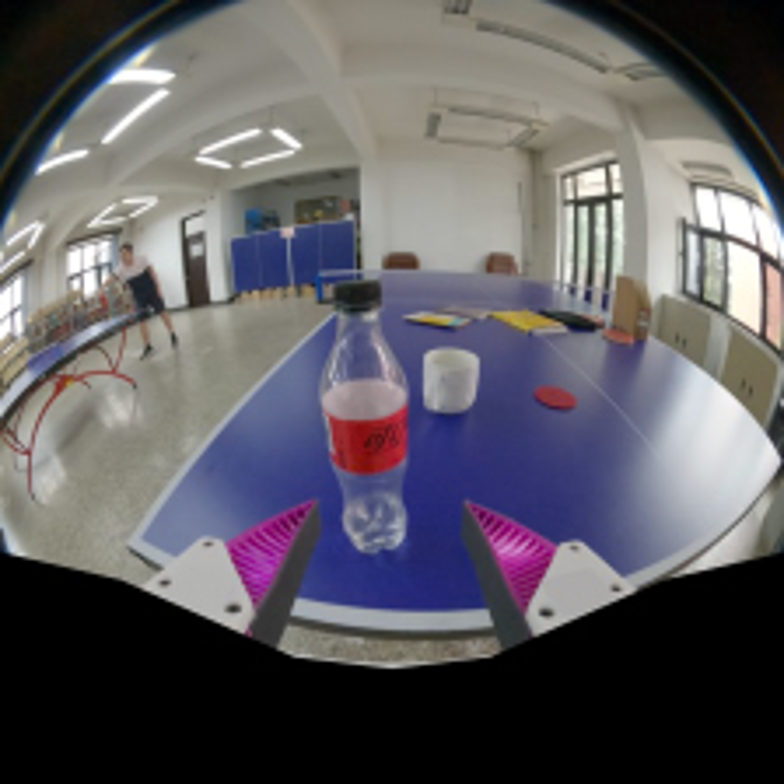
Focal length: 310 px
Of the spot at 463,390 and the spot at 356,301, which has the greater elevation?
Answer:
The spot at 356,301.
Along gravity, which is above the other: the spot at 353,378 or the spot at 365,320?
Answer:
The spot at 365,320.
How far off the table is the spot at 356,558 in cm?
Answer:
0.0 cm.
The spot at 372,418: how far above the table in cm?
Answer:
15.8 cm.
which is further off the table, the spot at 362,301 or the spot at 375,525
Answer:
The spot at 362,301.
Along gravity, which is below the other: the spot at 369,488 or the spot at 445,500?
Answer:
The spot at 445,500.
